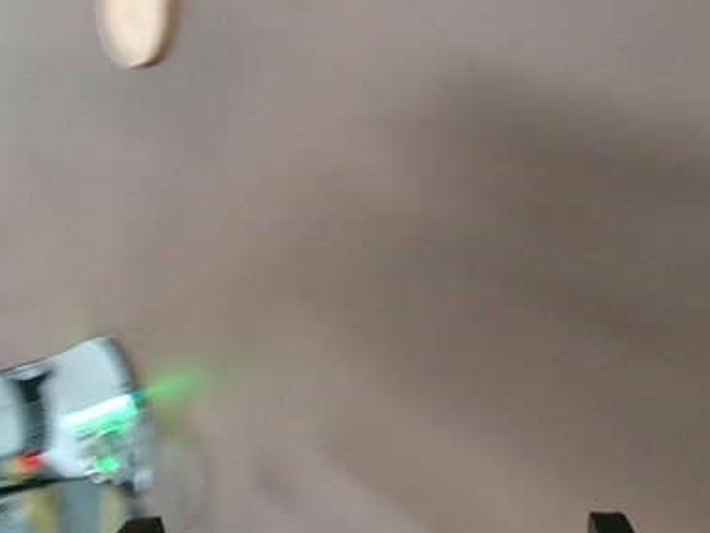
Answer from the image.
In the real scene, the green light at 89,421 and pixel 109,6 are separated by 581 millimetres, point to point.
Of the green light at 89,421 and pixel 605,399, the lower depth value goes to pixel 605,399.
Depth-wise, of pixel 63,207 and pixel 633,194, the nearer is pixel 633,194.
